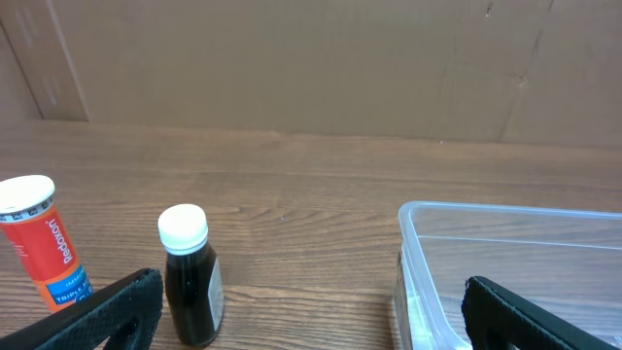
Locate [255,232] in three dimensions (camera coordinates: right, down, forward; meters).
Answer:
(-0.066, 0.065, 0.362)

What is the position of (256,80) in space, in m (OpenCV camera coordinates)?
(-0.103, -0.174, 0.575)

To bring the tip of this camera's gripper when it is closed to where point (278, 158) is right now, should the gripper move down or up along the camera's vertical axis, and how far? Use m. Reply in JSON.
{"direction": "up", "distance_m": 0.062}

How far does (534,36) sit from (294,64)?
0.411 meters

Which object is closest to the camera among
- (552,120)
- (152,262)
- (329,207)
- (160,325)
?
(160,325)

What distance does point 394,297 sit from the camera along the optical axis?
29.4cm

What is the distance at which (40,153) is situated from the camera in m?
0.500

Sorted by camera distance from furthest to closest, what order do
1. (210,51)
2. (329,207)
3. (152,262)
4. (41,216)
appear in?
(210,51)
(329,207)
(152,262)
(41,216)

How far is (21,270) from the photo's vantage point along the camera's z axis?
11.75 inches

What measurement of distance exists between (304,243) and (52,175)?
0.380m

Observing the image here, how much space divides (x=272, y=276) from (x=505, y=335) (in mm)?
255

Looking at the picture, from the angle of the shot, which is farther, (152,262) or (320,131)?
(320,131)

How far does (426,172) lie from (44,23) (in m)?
0.689

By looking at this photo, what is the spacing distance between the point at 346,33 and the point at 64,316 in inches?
21.73

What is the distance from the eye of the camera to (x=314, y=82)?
575 mm

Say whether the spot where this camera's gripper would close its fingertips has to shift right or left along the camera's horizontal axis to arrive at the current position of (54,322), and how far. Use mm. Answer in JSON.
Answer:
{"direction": "left", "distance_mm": 50}

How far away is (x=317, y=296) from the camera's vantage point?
292 millimetres

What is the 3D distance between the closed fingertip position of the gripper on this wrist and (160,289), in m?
0.046

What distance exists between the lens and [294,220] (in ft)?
1.263

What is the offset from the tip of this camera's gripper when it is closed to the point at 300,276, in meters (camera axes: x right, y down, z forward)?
(-0.011, 0.065, 0.215)

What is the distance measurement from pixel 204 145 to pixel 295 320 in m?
0.379

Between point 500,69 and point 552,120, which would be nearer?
point 500,69

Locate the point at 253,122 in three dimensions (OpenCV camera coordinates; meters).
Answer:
(-0.116, -0.104, 0.618)

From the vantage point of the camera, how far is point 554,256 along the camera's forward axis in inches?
10.66

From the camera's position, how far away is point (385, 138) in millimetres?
618

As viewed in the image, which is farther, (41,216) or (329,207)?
(329,207)

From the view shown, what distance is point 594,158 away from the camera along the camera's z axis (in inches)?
23.03
